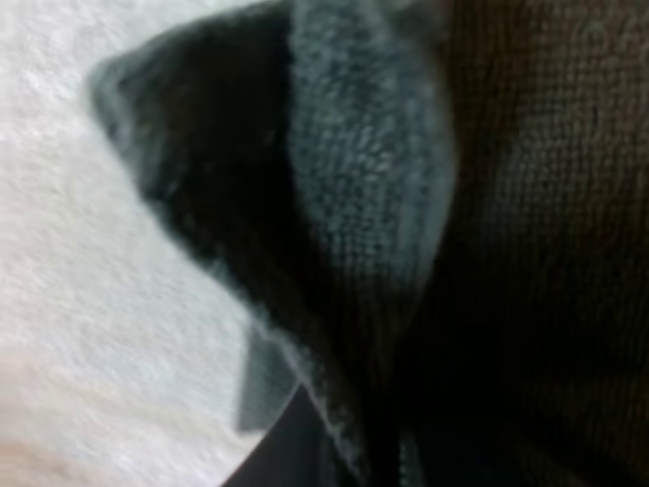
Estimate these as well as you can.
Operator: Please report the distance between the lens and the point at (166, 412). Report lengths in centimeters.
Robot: Somewhere near 25.7 centimetres.
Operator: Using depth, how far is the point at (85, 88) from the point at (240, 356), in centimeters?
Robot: Around 12.2 centimetres, point to point.
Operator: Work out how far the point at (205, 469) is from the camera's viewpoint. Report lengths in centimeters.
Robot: Roughly 25.1 centimetres from the viewpoint.
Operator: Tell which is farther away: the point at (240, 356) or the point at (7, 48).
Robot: The point at (7, 48) is further.
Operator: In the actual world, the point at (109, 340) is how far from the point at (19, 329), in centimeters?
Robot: About 6.5 centimetres.
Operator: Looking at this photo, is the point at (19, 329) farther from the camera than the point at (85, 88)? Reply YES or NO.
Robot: YES.
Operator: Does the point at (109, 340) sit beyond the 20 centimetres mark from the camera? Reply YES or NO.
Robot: YES.
